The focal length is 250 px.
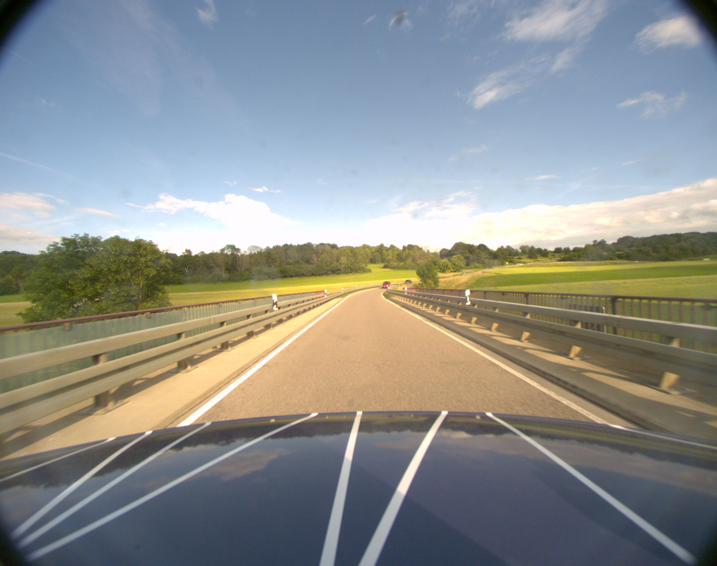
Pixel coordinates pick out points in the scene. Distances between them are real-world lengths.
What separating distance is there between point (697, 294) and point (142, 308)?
10309 centimetres

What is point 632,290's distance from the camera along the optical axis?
69128 mm

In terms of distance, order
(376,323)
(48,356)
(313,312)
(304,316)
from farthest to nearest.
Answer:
(313,312) → (304,316) → (376,323) → (48,356)

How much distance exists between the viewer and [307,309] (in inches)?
502

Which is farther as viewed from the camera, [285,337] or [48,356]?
[285,337]

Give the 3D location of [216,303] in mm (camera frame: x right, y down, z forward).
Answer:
(-45152, 5406, 79324)

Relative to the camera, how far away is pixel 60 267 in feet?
73.4

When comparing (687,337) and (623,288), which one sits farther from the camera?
(623,288)

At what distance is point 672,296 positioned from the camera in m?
55.8

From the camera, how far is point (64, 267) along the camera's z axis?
22506 millimetres

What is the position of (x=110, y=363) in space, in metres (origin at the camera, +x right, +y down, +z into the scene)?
(-3.05, 0.94, 3.08)

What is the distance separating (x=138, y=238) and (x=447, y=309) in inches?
1190

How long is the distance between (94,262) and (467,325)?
30.6 m

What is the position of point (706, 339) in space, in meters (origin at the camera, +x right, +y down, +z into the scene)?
(4.57, 0.70, 3.32)

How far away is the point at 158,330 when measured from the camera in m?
4.98

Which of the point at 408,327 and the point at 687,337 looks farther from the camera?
the point at 408,327

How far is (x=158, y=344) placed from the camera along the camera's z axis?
12.5ft

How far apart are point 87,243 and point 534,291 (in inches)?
3494

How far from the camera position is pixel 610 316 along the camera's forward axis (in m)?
4.63

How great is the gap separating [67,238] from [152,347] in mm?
30624

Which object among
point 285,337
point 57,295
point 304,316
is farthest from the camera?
point 57,295

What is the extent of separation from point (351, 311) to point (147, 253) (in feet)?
76.4

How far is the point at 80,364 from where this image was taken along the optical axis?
9.03 ft
